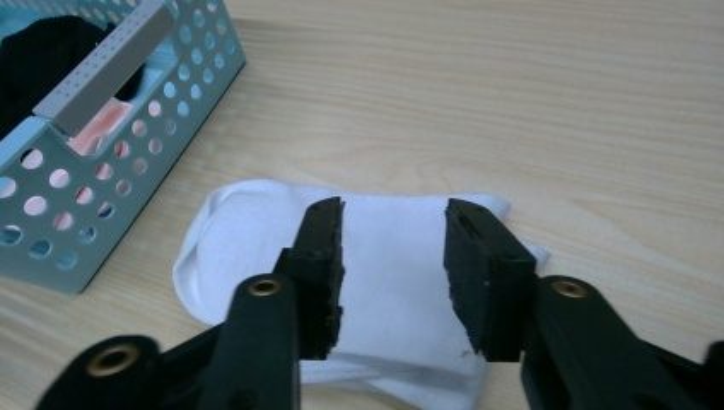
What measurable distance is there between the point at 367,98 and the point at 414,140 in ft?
0.156

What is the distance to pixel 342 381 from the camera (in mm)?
162

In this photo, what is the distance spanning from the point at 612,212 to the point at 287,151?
182mm

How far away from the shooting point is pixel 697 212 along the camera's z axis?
18.1 cm

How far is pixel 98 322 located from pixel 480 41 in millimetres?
289

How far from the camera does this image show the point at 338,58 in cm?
26.9

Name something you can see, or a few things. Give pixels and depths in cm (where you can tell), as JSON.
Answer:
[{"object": "folded white sock", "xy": [248, 238], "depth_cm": 19.5}, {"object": "light-blue perforated basket", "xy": [171, 110], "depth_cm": 21.9}, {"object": "pink sock", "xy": [94, 128]}]

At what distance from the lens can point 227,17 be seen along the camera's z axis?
242 millimetres

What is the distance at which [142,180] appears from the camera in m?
0.212

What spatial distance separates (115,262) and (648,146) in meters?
0.302

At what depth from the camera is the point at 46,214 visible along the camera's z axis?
6.53 inches

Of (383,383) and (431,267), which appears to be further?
(431,267)

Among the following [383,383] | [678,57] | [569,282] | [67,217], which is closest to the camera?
[569,282]

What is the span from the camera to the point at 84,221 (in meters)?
0.185

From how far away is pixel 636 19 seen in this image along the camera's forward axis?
10.01 inches

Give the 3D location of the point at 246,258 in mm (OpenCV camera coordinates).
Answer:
(-59, 28, 190)

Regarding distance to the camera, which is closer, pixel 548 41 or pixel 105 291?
pixel 105 291

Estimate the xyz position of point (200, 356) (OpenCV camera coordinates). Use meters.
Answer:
(-0.028, 0.026, 0.064)
